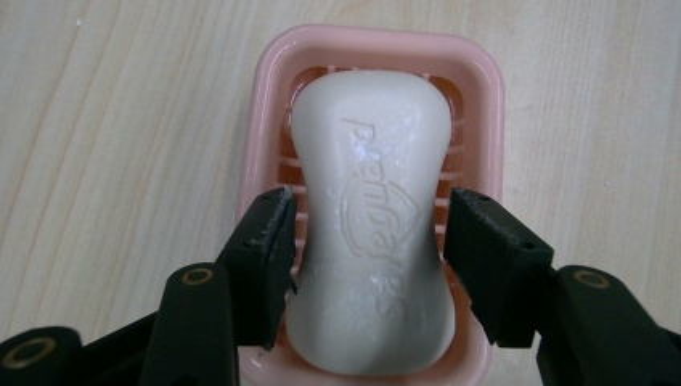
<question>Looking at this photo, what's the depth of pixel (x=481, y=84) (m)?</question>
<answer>0.118 m</answer>
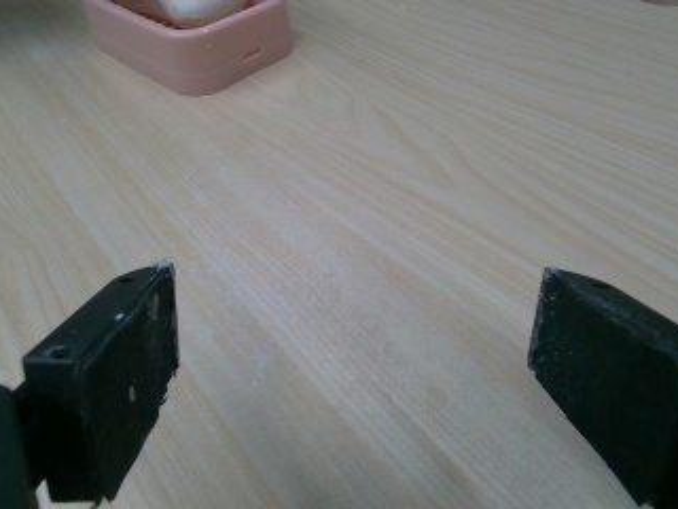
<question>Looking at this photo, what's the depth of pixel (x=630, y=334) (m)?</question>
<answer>0.074 m</answer>
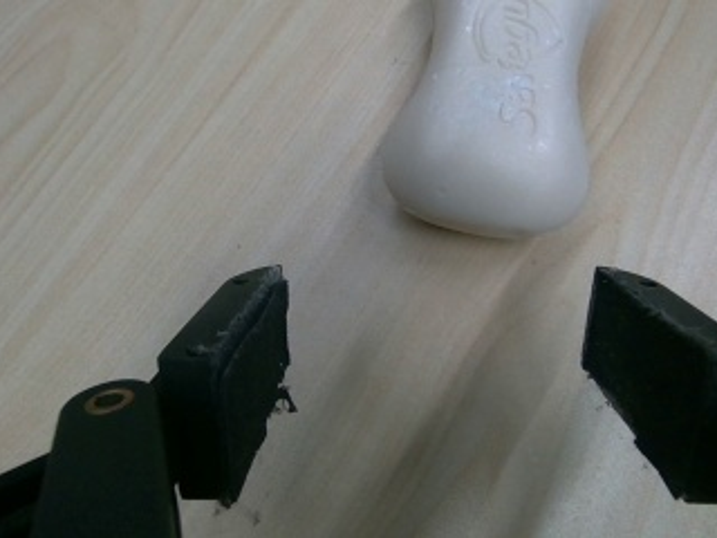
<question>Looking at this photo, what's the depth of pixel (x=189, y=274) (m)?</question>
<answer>0.144 m</answer>
